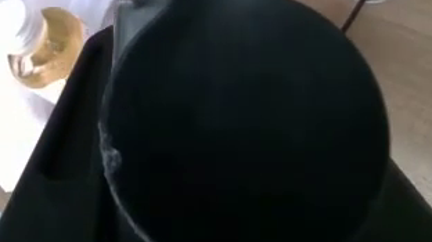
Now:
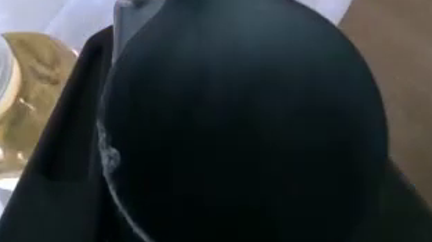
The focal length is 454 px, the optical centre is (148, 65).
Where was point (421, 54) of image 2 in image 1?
out of view
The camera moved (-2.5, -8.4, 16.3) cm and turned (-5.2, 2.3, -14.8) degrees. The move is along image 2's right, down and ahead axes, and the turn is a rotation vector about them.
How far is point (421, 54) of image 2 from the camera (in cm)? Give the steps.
In image 1: out of view, so can't triangulate
Estimated depth ≈ 27.8 cm
